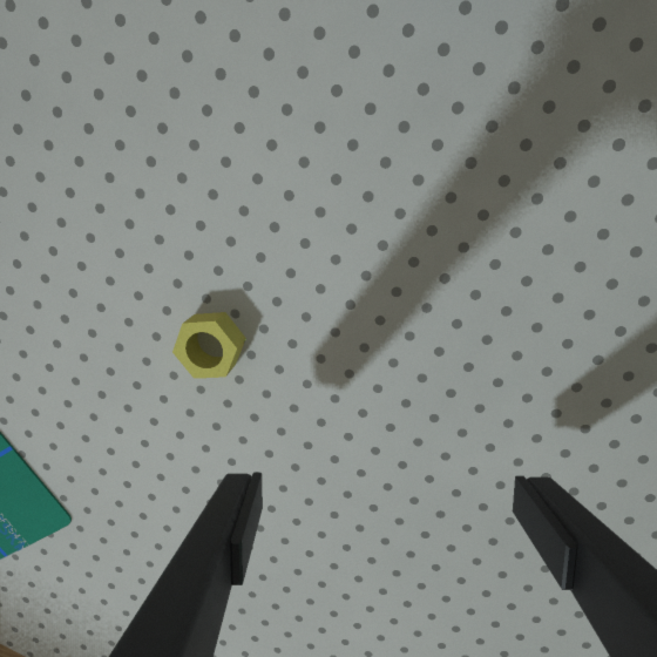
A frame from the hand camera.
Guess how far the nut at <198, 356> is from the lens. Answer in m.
0.144 metres

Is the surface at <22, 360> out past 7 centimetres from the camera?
Yes

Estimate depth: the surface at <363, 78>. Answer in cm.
11.9 centimetres

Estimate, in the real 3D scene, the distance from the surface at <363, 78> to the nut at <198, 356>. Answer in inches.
3.3 inches

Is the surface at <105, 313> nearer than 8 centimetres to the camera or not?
No

